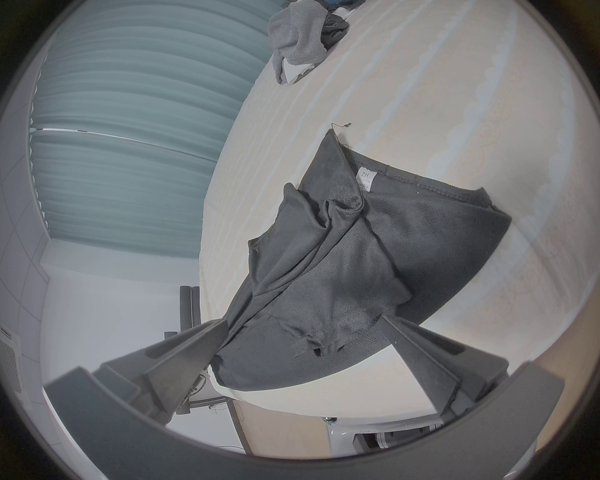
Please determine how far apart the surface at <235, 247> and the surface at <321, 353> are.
32.2 centimeters or so.
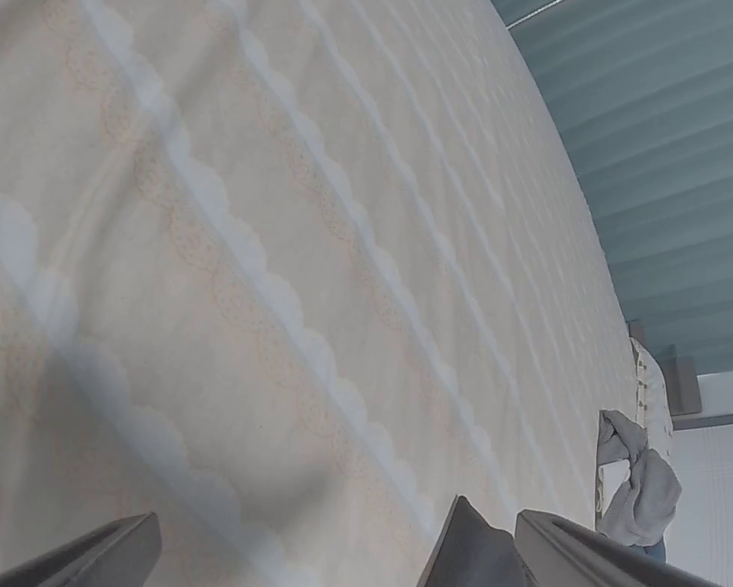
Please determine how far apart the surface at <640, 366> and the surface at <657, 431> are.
31.0 centimeters or so.
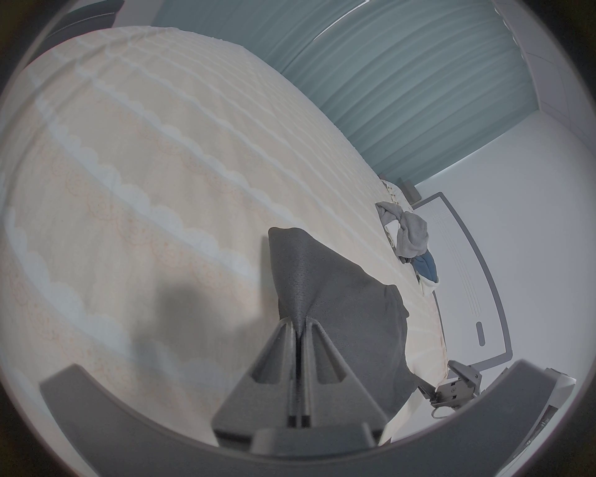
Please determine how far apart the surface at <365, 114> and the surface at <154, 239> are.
157.9 centimeters or so.
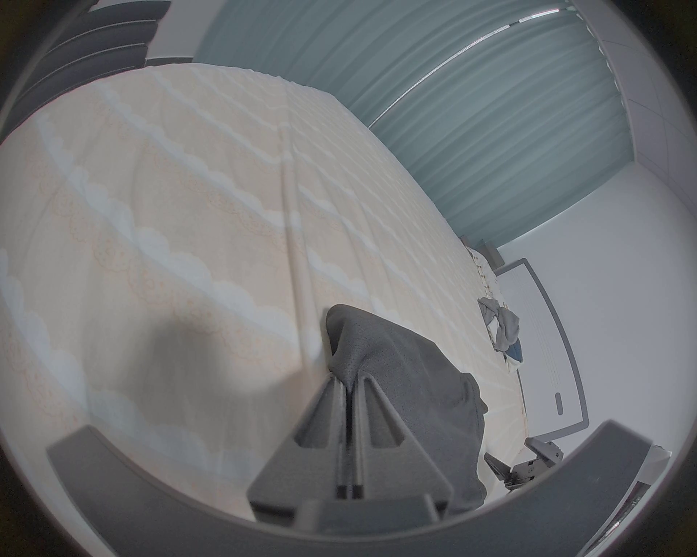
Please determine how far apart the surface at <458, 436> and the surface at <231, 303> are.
27.0 centimeters or so.
